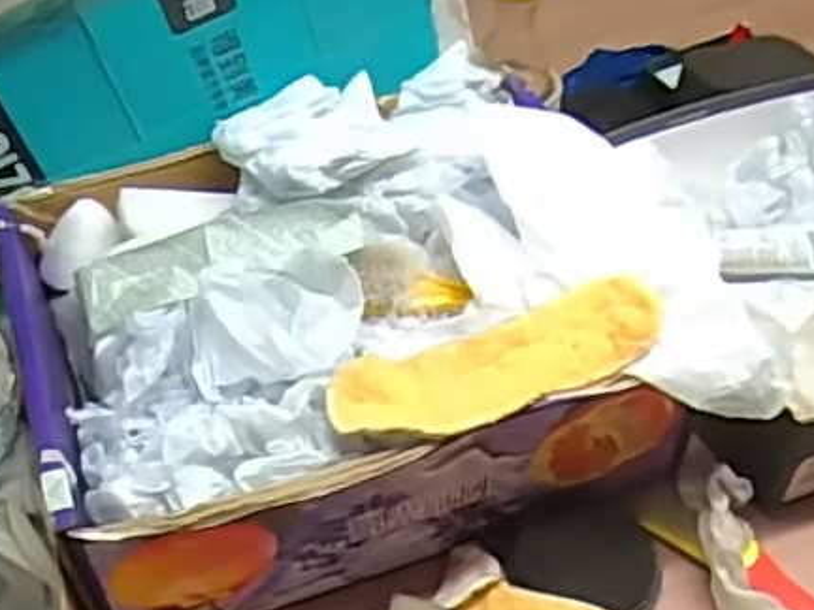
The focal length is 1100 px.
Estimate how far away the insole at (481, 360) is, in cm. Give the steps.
Edges: (330, 424), (663, 313)
Actual size ≈ 20.4 cm
Size in pixels = sqrt((663 - 330)^2 + (424 - 313)^2) = 351 px
Distance = focal length * actual size / size in pixels = 1100 * 20.4 / 351 = 63.9 cm
